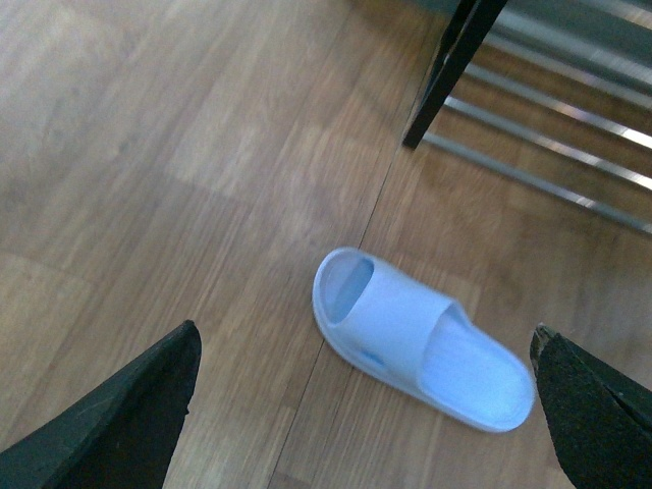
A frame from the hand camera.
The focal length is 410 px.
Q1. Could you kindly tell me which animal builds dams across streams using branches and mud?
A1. The beaver

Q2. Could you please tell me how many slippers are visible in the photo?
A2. One slipper

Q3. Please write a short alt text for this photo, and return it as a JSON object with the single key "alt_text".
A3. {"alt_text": "A light-coloured slipper lying on a wooden floor near a dark leg and metal bars, with dark gripper fingers at the lower corners."}

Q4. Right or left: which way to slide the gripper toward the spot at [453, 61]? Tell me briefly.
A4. right

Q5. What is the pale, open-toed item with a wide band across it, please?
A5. A slide slipper

